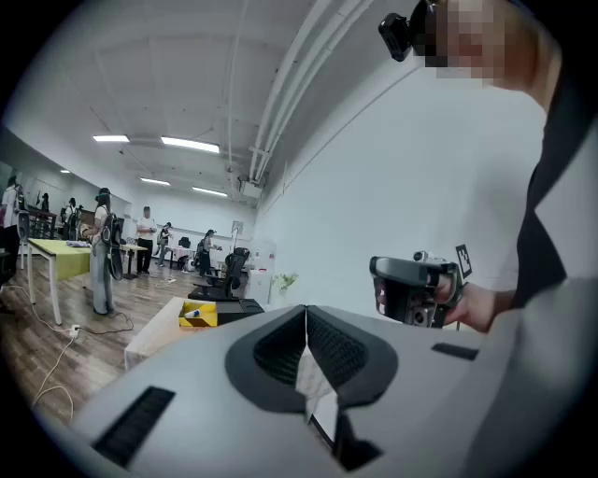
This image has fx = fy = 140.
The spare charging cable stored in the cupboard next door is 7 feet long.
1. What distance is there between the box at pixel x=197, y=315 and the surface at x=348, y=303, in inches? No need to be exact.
32
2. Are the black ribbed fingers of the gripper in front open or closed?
Closed, with tips touching
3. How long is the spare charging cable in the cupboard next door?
7 feet
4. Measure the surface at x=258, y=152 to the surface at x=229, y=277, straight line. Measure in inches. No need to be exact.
79
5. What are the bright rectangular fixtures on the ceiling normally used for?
Lighting the room
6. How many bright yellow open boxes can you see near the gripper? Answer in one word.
One
